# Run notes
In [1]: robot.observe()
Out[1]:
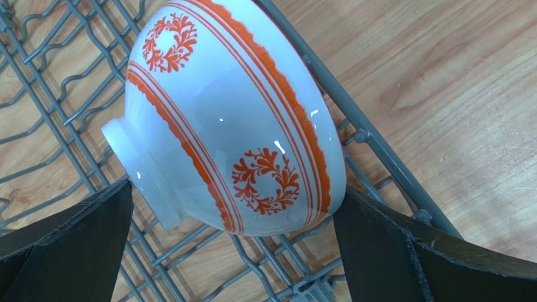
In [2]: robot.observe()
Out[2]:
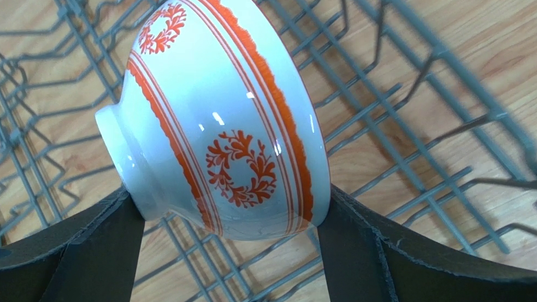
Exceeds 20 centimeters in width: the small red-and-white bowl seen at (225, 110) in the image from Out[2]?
nope
